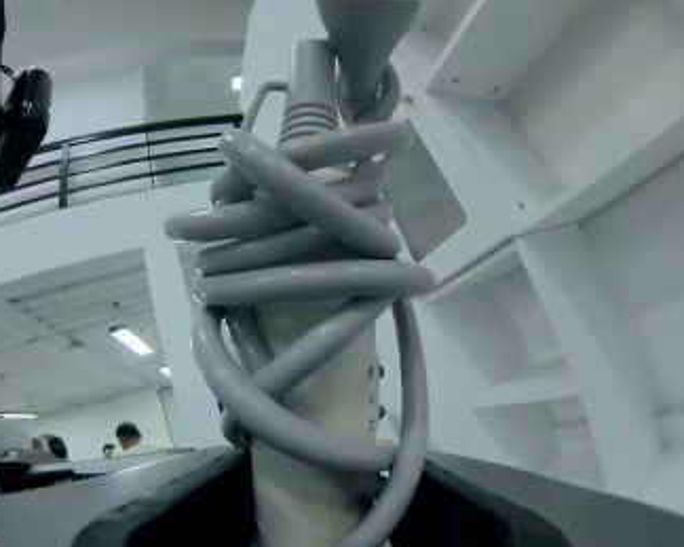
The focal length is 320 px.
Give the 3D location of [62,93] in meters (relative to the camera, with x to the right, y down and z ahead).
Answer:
(-2.691, -1.815, 2.285)

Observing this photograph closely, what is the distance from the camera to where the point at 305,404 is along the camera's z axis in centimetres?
7.2

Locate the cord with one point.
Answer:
[283, 279]

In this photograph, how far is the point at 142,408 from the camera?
3912 millimetres

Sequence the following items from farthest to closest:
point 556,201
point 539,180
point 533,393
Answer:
1. point 539,180
2. point 533,393
3. point 556,201

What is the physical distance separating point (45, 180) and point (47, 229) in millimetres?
519

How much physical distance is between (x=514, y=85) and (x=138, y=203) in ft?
6.794

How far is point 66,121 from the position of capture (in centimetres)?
223.7

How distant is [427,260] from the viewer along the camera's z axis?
0.645m

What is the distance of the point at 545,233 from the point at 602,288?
17.0 centimetres

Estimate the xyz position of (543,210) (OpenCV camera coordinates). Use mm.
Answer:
(291, -94, 421)

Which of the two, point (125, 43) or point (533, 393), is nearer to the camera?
point (533, 393)

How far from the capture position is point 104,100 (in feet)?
8.044

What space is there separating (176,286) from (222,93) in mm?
2612

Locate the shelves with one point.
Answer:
[666,77]

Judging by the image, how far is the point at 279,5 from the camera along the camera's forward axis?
1462 mm

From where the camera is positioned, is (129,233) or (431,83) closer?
(431,83)

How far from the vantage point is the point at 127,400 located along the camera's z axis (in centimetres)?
386.7

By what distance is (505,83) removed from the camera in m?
0.600
